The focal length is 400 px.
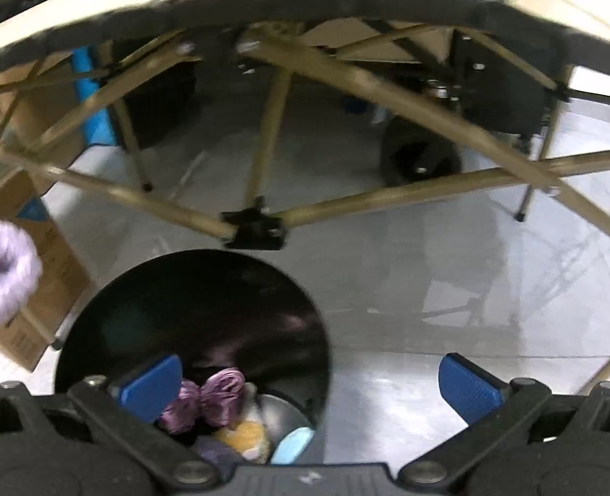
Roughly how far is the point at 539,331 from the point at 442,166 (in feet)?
1.156

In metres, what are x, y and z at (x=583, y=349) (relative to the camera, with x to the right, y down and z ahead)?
(0.464, 0.166, 0.525)

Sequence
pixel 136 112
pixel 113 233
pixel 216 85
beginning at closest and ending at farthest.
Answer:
pixel 113 233, pixel 136 112, pixel 216 85

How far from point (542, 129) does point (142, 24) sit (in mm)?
968

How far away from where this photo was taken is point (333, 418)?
1.624ft

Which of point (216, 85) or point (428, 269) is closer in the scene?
point (428, 269)

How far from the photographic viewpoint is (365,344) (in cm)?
57.3

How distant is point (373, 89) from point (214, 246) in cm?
58.0

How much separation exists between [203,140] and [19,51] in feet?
2.988

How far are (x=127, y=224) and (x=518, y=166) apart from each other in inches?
30.28

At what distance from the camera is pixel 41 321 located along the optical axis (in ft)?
1.761

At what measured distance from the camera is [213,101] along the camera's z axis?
3.805 feet

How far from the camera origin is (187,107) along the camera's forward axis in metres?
1.144

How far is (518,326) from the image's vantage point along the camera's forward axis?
1.877 feet

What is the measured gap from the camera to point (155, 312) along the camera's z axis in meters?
0.354

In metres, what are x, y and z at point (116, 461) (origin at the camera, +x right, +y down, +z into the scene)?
(-0.032, 0.035, 0.054)

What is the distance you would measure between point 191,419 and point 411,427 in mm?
285

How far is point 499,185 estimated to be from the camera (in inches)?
9.12

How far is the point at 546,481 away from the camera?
0.149ft

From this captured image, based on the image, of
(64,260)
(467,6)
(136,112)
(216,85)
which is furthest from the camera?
(216,85)

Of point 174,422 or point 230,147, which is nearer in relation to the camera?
point 174,422

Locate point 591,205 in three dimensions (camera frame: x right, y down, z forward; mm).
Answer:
(192, -31, 214)
